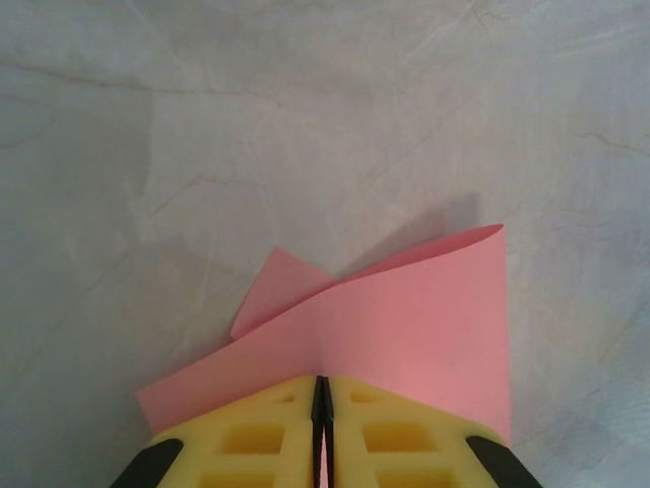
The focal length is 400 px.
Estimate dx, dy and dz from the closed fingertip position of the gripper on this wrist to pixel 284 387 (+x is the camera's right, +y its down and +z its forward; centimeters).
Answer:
(-0.8, -0.6, -1.1)

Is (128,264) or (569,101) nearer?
(128,264)

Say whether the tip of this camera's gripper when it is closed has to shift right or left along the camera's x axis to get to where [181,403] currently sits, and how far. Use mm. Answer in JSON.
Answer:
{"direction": "left", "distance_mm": 27}

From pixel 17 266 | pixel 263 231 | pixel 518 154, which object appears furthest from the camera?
pixel 518 154

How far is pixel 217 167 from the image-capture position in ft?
0.233

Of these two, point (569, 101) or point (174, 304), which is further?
point (569, 101)

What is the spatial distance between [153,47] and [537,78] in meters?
0.106

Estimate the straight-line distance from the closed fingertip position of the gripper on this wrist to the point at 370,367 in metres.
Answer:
0.015

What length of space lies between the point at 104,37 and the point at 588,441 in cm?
25.6

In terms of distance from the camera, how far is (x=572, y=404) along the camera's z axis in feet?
0.586

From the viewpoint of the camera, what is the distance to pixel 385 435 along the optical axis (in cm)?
7.0

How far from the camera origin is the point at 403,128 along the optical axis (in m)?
0.092

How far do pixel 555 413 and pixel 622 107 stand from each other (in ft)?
0.415

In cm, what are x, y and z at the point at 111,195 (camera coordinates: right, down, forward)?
(-3.3, -0.8, 6.3)

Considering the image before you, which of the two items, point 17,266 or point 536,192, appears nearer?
point 17,266

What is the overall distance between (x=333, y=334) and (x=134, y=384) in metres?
0.042

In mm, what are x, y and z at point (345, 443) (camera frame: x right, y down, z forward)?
(4, 30, 61)

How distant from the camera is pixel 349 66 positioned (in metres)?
0.081

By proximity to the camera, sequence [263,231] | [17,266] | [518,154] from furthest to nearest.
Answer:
1. [518,154]
2. [263,231]
3. [17,266]

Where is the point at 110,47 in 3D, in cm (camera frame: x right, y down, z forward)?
(-3.1, -2.9, 5.9)

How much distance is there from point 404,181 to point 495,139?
0.035m

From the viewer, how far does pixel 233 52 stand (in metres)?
0.068

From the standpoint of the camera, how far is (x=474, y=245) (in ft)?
0.368

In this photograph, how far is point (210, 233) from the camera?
7.3 cm

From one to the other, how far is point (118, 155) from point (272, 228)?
1.19 inches

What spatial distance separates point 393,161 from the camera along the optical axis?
0.092 m

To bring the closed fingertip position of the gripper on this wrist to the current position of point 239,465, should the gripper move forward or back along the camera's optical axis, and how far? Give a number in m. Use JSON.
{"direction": "back", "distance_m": 0.036}
